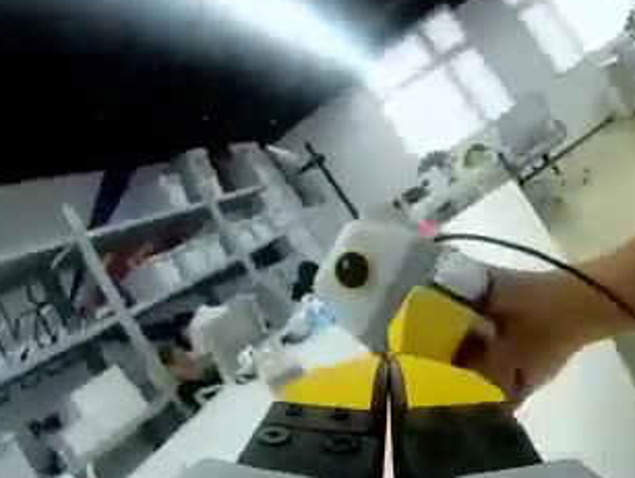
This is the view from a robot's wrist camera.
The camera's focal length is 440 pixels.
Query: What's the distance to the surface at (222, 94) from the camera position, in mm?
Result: Roughly 3771 millimeters
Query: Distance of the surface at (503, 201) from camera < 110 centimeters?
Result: No
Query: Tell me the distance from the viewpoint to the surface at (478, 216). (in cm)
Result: Roughly 151.4 centimeters
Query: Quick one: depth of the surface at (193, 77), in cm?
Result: Roughly 327.6 centimeters
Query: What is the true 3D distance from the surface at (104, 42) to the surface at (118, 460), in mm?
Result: Roughly 2624 millimeters
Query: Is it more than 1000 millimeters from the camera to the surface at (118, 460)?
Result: Yes
